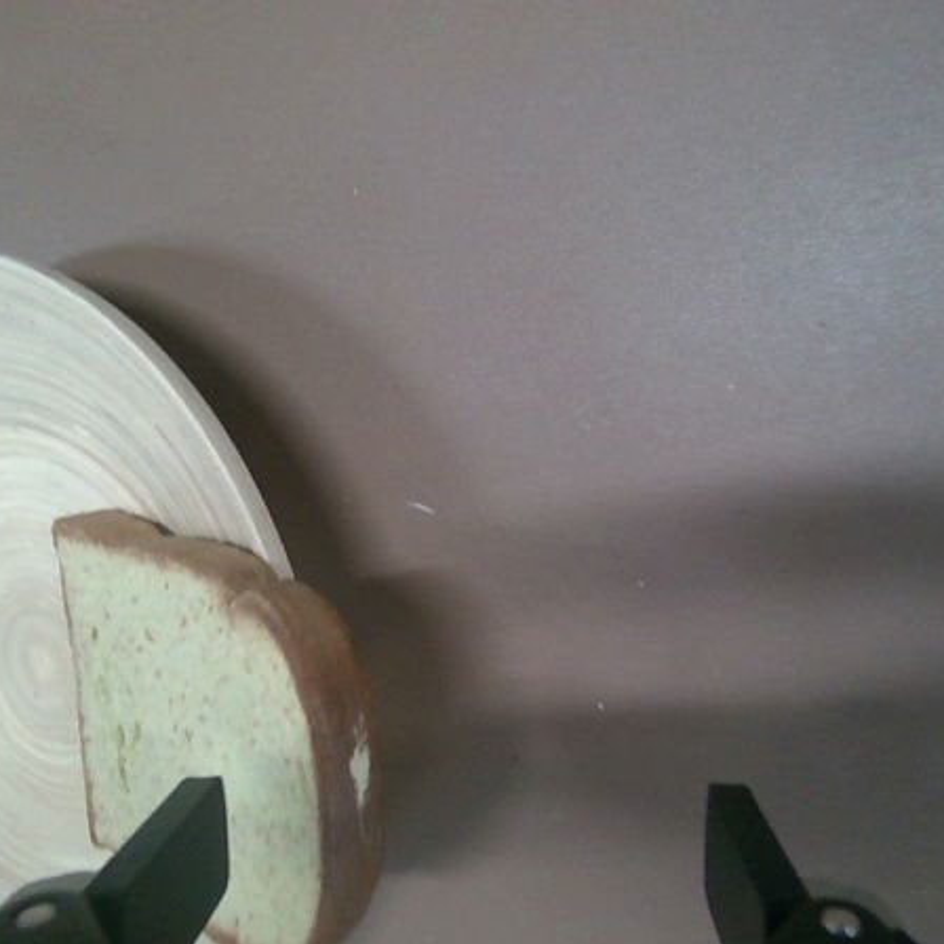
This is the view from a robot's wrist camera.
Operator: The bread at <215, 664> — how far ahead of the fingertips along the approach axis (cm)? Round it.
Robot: 5
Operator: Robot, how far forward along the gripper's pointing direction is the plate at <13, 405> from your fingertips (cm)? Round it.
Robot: 13
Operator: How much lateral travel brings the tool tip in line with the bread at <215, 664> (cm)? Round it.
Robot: 7 left
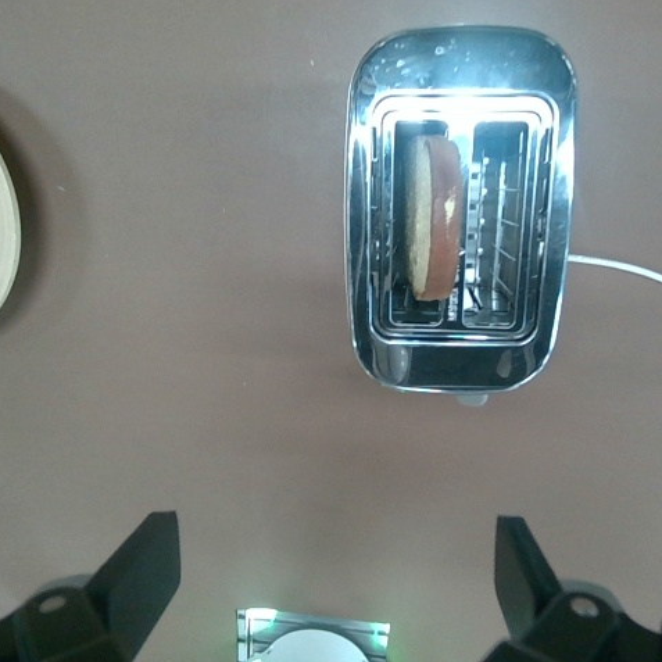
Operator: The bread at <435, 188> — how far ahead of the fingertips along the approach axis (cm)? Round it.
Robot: 16
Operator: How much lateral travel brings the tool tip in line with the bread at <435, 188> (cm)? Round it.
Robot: 5 right
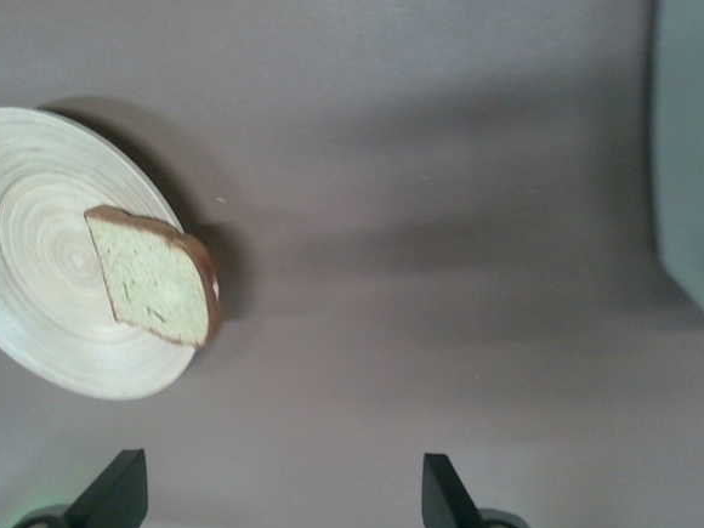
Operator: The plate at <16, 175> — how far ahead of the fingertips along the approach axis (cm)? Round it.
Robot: 29
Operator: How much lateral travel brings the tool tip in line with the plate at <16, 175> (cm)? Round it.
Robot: 27 left
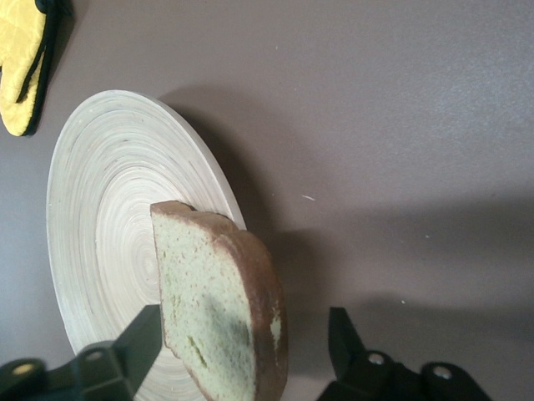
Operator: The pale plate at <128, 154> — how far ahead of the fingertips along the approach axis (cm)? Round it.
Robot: 13
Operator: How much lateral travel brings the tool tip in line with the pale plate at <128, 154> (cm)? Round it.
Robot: 11 left
